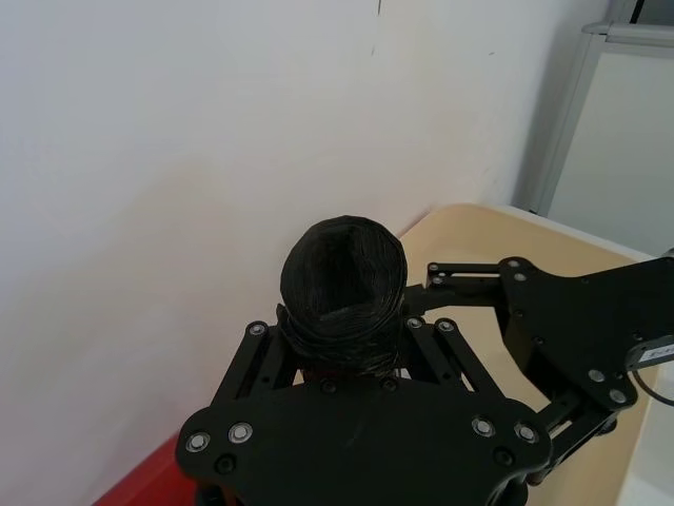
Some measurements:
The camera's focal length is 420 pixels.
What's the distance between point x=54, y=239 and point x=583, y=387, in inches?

9.2 inches.

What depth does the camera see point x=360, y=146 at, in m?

0.349 meters.

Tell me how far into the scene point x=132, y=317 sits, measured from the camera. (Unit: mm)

240 millimeters.

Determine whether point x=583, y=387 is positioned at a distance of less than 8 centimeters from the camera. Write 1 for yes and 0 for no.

0

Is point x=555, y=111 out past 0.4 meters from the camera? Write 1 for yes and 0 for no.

1

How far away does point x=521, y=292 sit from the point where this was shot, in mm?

191 millimeters.

